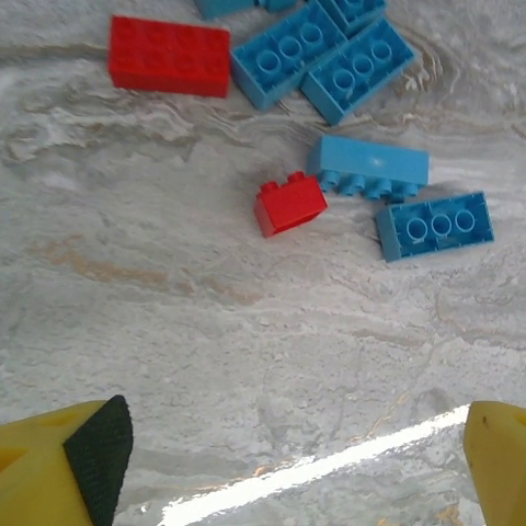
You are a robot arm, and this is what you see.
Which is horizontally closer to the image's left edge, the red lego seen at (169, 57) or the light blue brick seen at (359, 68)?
the red lego
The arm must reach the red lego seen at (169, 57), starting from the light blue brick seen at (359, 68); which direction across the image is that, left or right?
left
